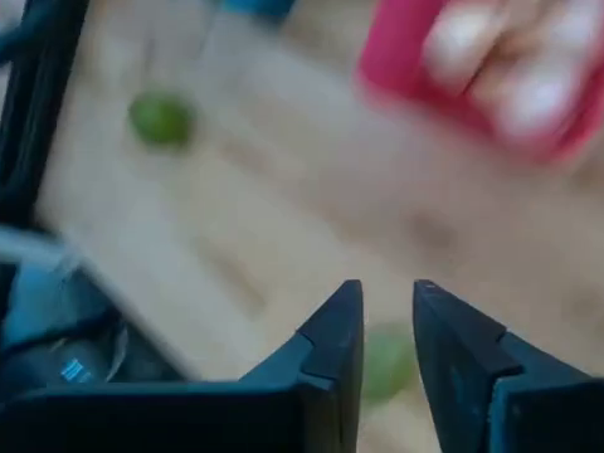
<question>In the camera image, which side of the hand is the dull green round lime-like fruit seen at [160, 112] on: right or left?</question>
<answer>left</answer>
<question>I need the pink-red basket seen at [394, 76] at the dull green round lime-like fruit seen at [160, 112]. Do I move it left or right in the picture?</question>
<answer>left</answer>
<question>Does pushing the gripper 0.66 m ahead make its fingertips overshoot the dull green round lime-like fruit seen at [160, 112]?</question>
<answer>yes</answer>
<question>What depth direction, closer to the camera or farther from it, takes the pink-red basket seen at [394, 76] to the dull green round lime-like fruit seen at [160, 112]?</question>
<answer>farther</answer>
